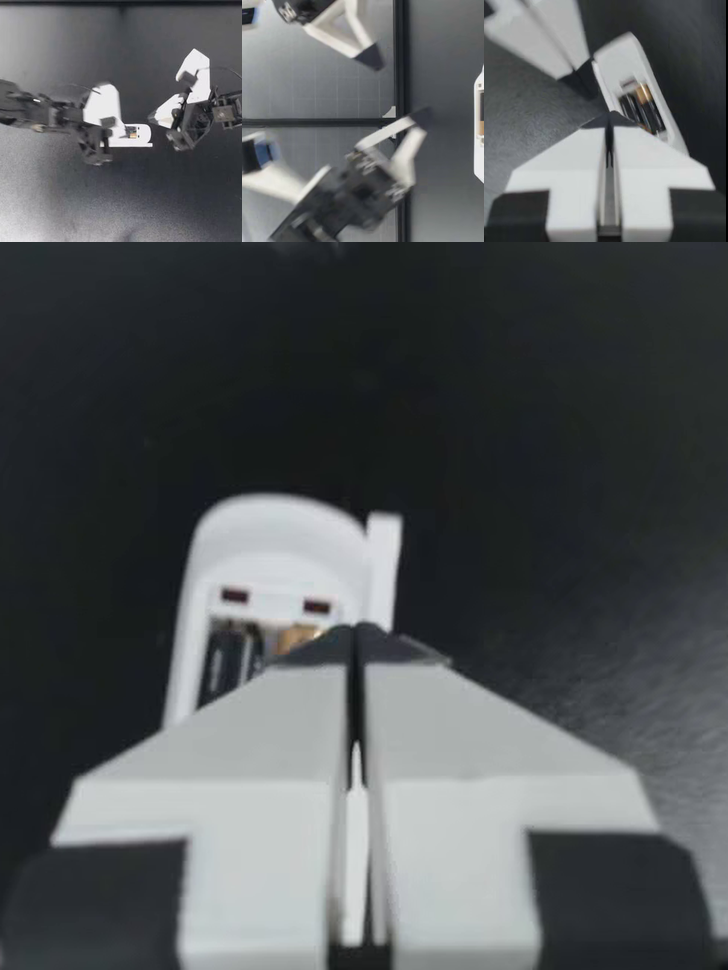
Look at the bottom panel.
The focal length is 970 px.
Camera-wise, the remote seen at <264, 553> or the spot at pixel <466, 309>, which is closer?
The remote seen at <264, 553>.
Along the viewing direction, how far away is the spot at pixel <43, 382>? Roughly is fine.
0.27m.
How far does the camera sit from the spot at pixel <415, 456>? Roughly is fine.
0.27m.
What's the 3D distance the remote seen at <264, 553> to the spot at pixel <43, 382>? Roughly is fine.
0.09m.
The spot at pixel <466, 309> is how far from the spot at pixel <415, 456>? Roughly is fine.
0.05m.
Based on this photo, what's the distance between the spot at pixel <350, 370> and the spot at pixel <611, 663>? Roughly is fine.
0.11m.
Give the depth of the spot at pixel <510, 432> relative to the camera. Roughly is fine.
0.28m.
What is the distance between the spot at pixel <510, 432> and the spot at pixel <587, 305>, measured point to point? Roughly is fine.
0.05m.
